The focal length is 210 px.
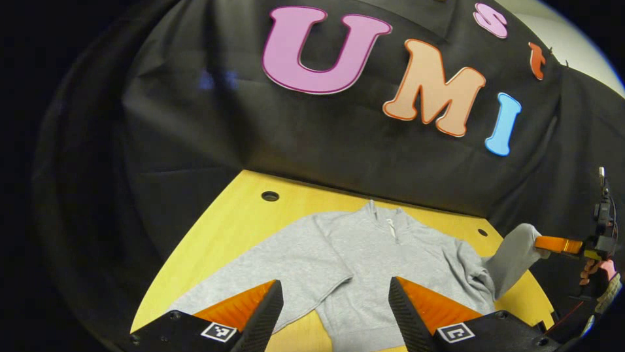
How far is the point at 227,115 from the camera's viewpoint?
589 millimetres

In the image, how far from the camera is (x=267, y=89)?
1.796 ft

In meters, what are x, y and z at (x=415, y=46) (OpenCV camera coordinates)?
(0.268, -0.427, 0.432)

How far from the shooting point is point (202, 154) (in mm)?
605

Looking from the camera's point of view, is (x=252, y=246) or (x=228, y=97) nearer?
(x=252, y=246)

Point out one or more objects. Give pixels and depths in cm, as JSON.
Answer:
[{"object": "spread sleeve", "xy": [247, 280], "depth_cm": 32.9}, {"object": "grey zip-neck sweater", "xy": [378, 260], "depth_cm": 43.5}]

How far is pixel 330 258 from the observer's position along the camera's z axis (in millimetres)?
396

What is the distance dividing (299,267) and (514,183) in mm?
910

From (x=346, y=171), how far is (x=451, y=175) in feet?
1.243

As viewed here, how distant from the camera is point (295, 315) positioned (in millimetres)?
270

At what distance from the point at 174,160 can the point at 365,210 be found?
0.626 m

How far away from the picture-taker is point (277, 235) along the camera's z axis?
45.2 cm

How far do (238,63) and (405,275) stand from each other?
772 mm

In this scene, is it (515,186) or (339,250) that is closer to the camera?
(339,250)

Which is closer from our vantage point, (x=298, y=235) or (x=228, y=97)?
(x=298, y=235)

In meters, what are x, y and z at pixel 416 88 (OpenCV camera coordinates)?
(0.287, -0.294, 0.500)

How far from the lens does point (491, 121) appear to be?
508mm

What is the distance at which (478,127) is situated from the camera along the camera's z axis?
1.736 ft
